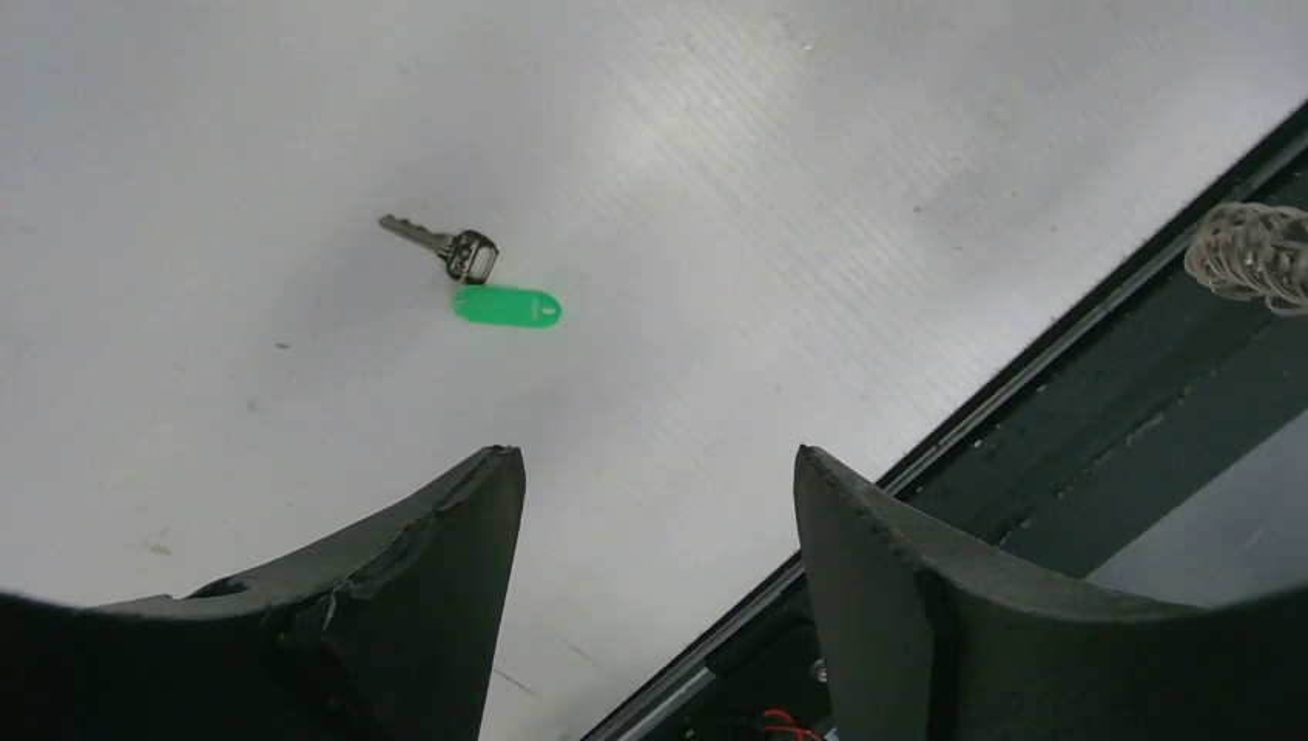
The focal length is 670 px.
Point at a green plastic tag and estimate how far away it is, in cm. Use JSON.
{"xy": [488, 304], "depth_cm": 30.0}
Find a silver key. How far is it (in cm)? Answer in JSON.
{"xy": [465, 250], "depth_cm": 30.4}
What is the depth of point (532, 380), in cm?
33.1
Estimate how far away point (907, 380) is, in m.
0.35
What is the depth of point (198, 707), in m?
0.05
